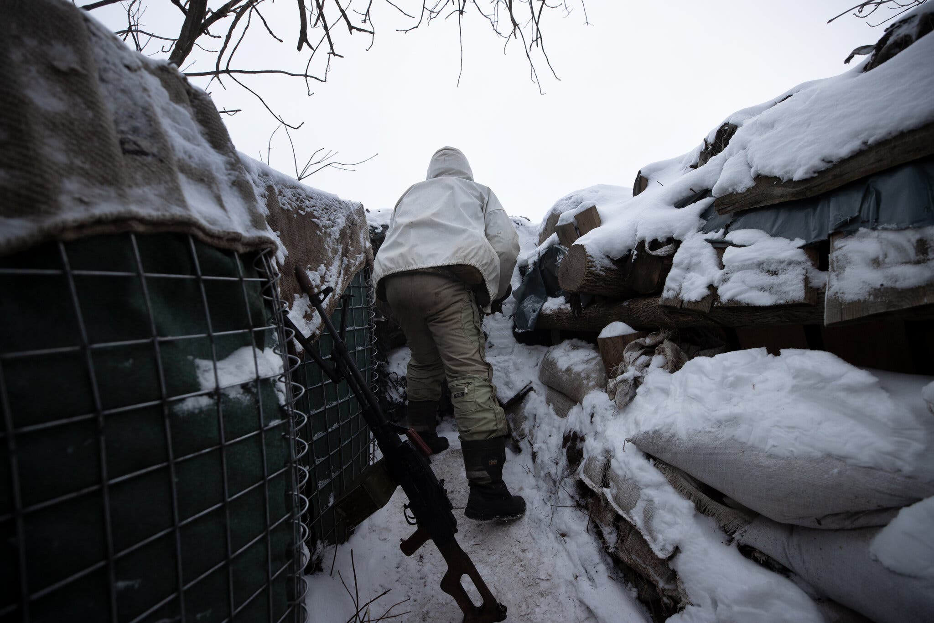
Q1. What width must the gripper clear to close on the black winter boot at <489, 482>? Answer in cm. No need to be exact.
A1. Looks like 12 cm.

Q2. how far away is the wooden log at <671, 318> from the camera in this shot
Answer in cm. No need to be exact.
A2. Close to 161 cm.

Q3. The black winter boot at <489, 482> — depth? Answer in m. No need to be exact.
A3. 1.69 m or so.

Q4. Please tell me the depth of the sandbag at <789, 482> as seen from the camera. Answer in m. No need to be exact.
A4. Its depth is about 1.01 m.

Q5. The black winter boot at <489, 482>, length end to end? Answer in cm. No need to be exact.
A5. Somewhere around 29 cm.

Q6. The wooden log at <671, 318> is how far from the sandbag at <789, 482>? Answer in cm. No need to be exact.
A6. About 69 cm, straight-line.

